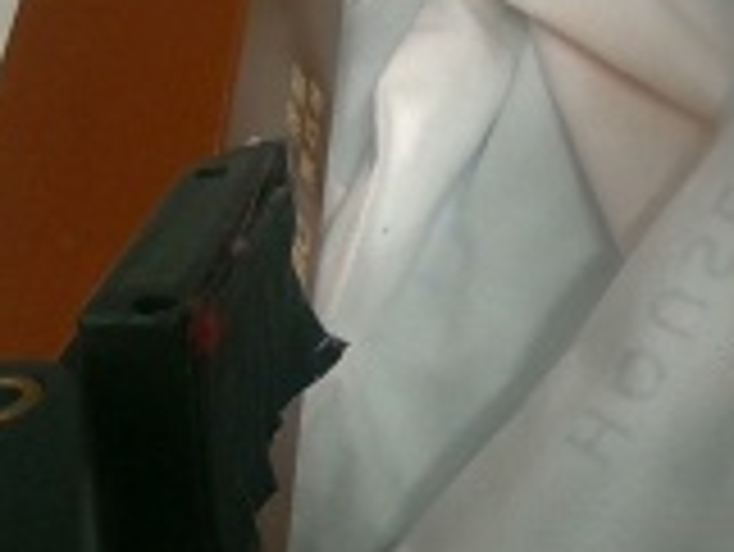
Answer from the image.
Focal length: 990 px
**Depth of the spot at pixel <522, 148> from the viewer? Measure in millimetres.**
I'd say 225 millimetres.

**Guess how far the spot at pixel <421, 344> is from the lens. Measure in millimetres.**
That's 220 millimetres.

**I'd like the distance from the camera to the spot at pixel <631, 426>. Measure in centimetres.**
The camera is 15.9 centimetres from the spot at pixel <631, 426>.

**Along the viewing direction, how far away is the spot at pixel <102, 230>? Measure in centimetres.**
Somewhere near 16.6 centimetres.

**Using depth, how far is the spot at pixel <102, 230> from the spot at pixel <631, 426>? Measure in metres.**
Around 0.092 metres.

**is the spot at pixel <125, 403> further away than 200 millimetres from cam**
no

